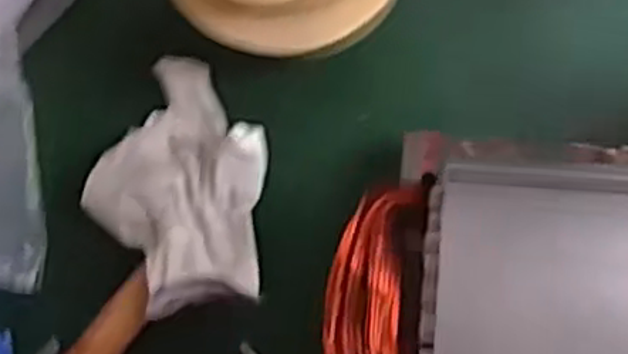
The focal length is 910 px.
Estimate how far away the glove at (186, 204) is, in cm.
47.4
